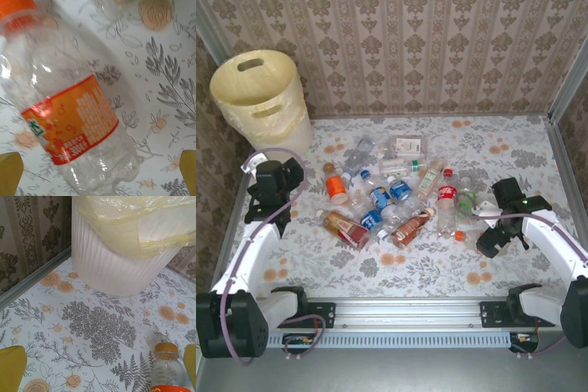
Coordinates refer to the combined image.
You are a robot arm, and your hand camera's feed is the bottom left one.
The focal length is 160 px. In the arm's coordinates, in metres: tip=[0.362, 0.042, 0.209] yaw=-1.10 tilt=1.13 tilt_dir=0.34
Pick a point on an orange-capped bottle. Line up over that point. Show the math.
Orange-capped bottle: pixel (168, 367)
Spot straight below the gripper: (72, 391)
Gap right in the picture ≈ 0.150 m
Gap up in the picture ≈ 0.032 m
Picture right, in the arm's axes = (cos(yaw), sin(yaw)) = (cos(-1.10), sin(-1.10)) = (0.454, -0.891)
Picture up, in the arm's axes = (-sin(yaw), cos(yaw)) = (0.891, 0.454)
Move = gap right × picture right + gap up × picture up = 0.150 × (0.454, -0.891) + 0.032 × (0.891, 0.454) = (0.097, -0.119) m
Target = tip + move = (0.362, 0.042) + (0.097, -0.119) = (0.459, -0.077) m
Length of the move = √(0.097² + (-0.119)²) = 0.154 m
Already lined up (within 0.02 m)? 0.154 ≥ 0.02, so no
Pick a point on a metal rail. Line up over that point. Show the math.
Metal rail: pixel (19, 286)
Spot straight below the gripper: (72, 391)
Gap right in the picture ≈ -0.139 m
Gap up in the picture ≈ 0.203 m
Picture right, in the arm's axes = (cos(yaw), sin(yaw)) = (cos(-1.10), sin(-1.10)) = (0.454, -0.891)
Picture up, in the arm's axes = (-sin(yaw), cos(yaw)) = (0.891, 0.454)
Move = gap right × picture right + gap up × picture up = -0.139 × (0.454, -0.891) + 0.203 × (0.891, 0.454) = (0.118, 0.216) m
Target = tip + move = (0.362, 0.042) + (0.118, 0.216) = (0.480, 0.258) m
Length of the move = √(0.118² + 0.216²) = 0.246 m
Already lined up (within 0.02 m)? 0.246 ≥ 0.02, so no
